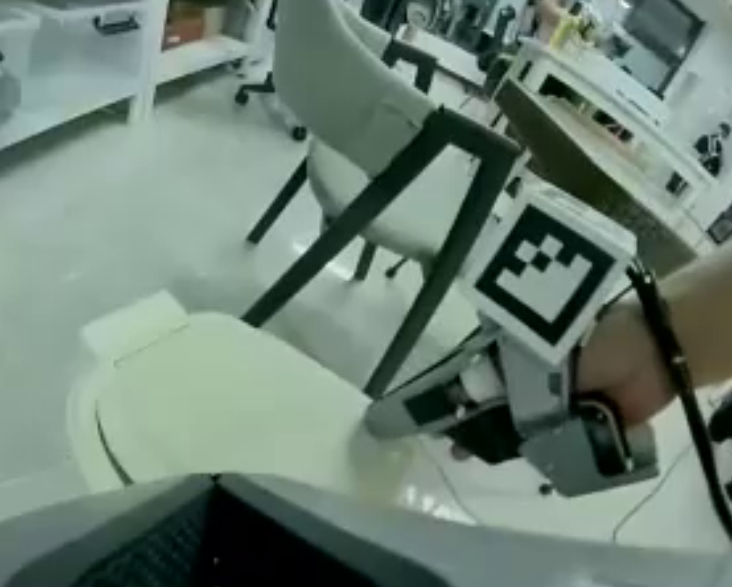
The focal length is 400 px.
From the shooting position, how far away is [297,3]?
435mm

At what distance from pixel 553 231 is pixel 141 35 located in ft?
4.420

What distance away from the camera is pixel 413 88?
436mm

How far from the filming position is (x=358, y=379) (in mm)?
991

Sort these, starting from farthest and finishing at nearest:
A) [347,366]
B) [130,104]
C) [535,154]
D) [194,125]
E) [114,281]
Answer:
[194,125], [130,104], [347,366], [114,281], [535,154]

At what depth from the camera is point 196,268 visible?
93.3 centimetres

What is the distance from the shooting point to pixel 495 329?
231mm

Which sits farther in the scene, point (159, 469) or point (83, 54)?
point (83, 54)

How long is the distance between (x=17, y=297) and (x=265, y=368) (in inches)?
26.30

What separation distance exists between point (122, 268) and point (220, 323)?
608 millimetres

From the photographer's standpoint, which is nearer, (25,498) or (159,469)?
(159,469)

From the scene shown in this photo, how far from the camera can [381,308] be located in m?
1.203

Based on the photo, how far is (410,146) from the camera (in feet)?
1.558

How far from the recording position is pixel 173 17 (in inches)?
52.14

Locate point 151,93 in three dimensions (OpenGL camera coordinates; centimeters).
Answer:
(-72.2, 74.3, -119.4)

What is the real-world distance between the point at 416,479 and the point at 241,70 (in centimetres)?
208.1

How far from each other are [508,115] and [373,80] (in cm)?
50.9

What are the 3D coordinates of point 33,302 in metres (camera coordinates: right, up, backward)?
(-0.674, -0.029, -0.627)

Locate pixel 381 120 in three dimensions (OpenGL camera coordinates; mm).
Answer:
(27, 196, -453)

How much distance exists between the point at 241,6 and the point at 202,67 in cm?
54.0

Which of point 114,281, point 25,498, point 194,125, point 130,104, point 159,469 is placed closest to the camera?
point 159,469

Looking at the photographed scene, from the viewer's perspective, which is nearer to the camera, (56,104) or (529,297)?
(529,297)

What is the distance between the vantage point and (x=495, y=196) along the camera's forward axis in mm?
520
